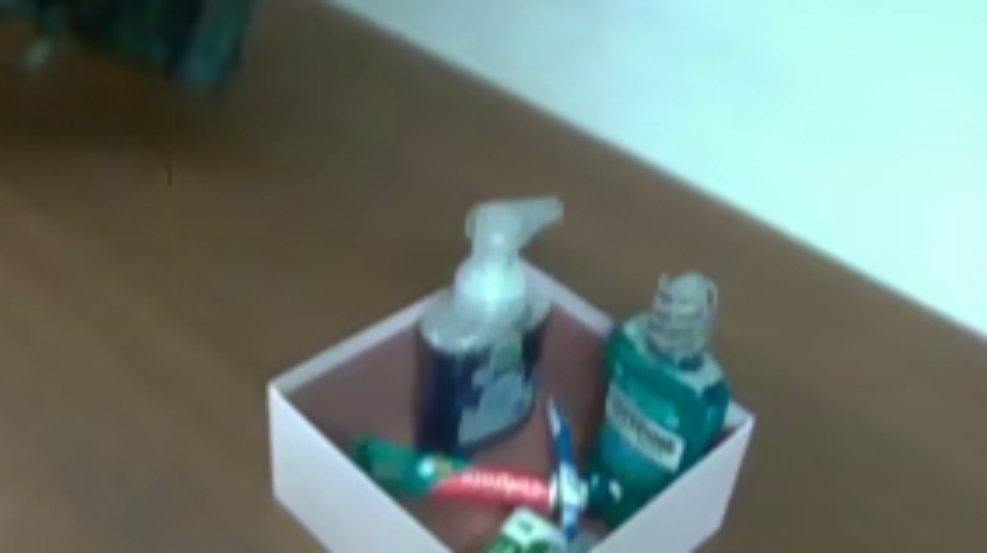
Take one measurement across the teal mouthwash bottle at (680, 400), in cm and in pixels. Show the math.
True span: about 6.7 cm
Endpoints: (606, 394), (724, 405)
Span in the image = sqrt((724 - 606)^2 + (405 - 394)^2) = 119 px
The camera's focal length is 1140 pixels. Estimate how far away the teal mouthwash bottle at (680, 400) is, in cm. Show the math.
Distance = focal length * true span / span in the image = 1140 * 6.7 / 119 = 64.2 cm
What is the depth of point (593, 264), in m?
0.89
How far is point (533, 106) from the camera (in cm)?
107.7
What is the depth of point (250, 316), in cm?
80.1
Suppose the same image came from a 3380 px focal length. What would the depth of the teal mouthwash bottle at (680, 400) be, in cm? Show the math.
Distance = focal length * true span / span in the image = 3380 * 6.7 / 119 = 190.3 cm
